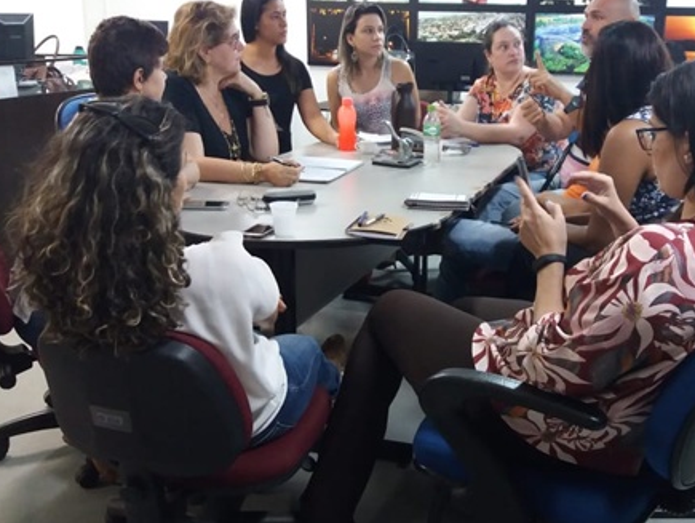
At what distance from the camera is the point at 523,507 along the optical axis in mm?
1301

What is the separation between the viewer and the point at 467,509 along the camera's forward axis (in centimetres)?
137

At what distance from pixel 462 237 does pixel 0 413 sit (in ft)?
5.44

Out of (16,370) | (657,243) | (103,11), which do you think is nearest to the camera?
(657,243)

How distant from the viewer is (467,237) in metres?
2.55

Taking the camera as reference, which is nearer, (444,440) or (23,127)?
(444,440)

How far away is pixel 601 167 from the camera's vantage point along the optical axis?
2.08m

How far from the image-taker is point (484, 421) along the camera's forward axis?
1.37 meters

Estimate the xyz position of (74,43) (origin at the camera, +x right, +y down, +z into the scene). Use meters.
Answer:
(-2.33, -1.86, 6.69)

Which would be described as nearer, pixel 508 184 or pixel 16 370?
pixel 16 370

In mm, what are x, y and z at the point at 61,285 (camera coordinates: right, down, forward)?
(-489, 41, 1342)

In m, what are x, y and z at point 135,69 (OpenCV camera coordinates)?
(-0.62, -0.56, 2.26)

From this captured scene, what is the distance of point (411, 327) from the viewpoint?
64.5 inches

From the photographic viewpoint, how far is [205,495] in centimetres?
156

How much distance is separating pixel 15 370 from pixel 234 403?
1021mm

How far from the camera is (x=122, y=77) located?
227 cm

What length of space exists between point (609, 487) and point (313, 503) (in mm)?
750

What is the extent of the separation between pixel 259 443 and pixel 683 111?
1024 mm

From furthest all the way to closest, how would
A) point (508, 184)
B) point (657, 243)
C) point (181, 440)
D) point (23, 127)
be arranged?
1. point (23, 127)
2. point (508, 184)
3. point (181, 440)
4. point (657, 243)

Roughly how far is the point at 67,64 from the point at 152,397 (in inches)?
195

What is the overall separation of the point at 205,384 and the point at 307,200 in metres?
1.01

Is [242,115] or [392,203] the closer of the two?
[392,203]

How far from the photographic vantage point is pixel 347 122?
10.2 ft
